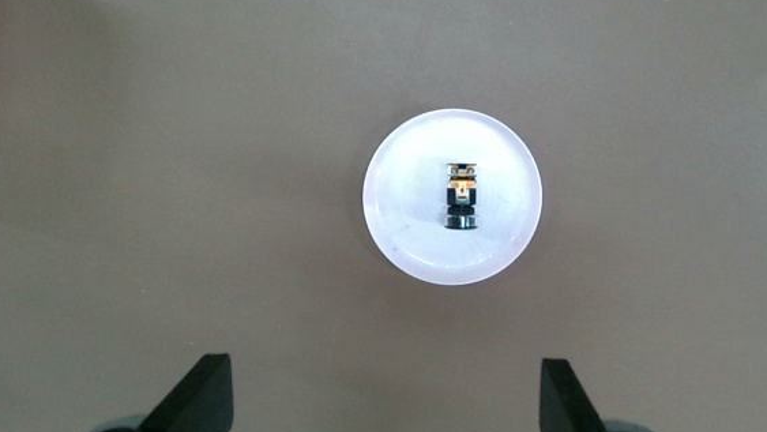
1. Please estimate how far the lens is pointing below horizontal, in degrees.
77°
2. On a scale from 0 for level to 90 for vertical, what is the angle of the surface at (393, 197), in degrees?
2°
